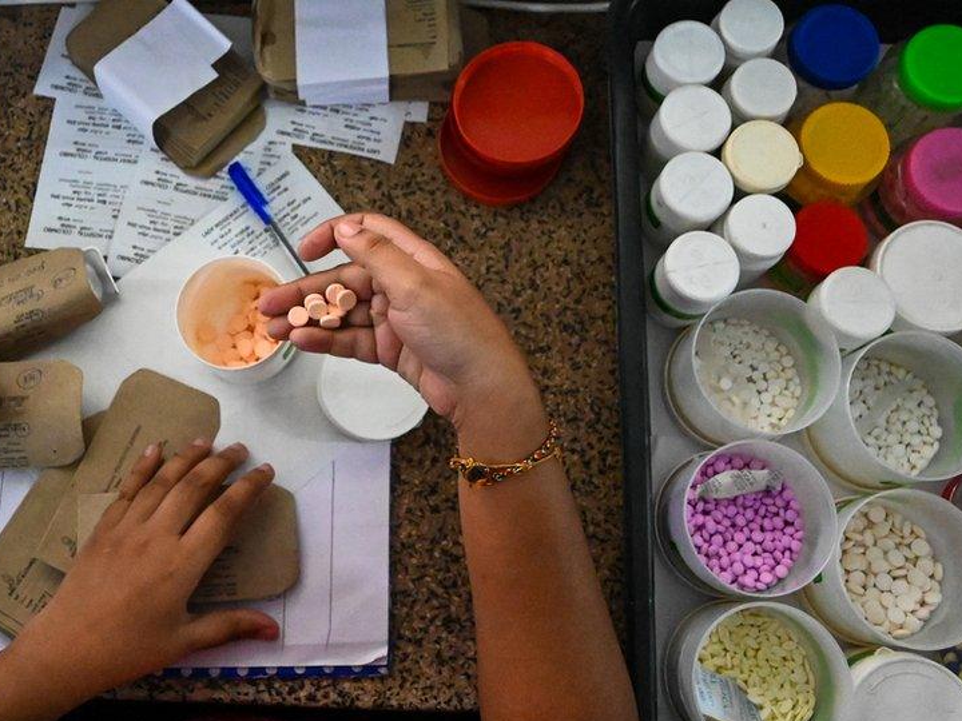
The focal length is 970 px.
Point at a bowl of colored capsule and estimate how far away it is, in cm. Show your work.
Position in the image: (747, 521)
Opposite edges: (662, 518), (834, 524)
Apparent span = √((834 − 662)² + (524 − 518)²) = 172 px
Actual span ≈ 9.0 cm
Distance = focal length × actual span / apparent span = 970 × 9.0 / 172 = 50.8 cm
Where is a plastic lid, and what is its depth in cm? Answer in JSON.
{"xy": [909, 696], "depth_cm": 47.4}
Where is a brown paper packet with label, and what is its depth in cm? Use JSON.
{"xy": [3, 307], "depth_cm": 53.1}
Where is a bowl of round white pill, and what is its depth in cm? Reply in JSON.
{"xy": [906, 573], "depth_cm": 51.2}
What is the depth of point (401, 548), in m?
0.543
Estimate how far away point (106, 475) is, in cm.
53.3
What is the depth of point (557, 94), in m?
0.569
